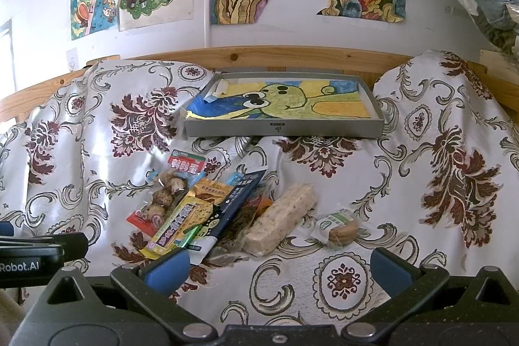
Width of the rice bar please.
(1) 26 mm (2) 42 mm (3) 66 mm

2

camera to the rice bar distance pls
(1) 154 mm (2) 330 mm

2

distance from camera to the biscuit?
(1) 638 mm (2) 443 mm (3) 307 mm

3

